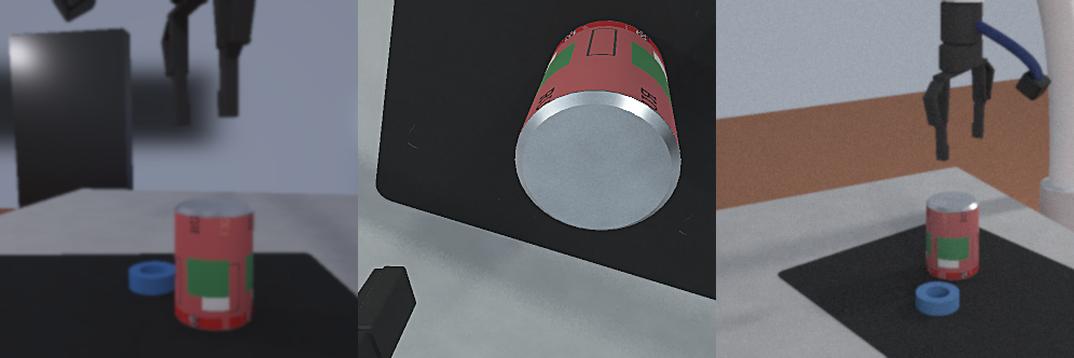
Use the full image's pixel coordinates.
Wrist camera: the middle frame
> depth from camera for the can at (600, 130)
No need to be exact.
It's 19 cm away.
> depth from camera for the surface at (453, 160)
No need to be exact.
It's 35 cm away.
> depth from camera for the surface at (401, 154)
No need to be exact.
It's 35 cm away.
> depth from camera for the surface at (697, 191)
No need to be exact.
It's 32 cm away.
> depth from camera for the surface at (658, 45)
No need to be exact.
It's 27 cm away.
